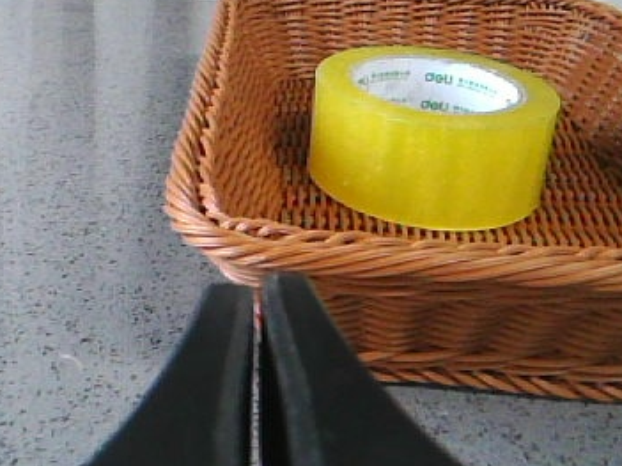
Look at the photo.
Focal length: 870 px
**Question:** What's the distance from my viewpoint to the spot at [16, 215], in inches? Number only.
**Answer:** 15.3

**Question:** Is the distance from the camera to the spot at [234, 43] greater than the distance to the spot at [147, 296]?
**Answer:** yes

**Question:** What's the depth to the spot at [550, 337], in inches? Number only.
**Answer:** 11.3

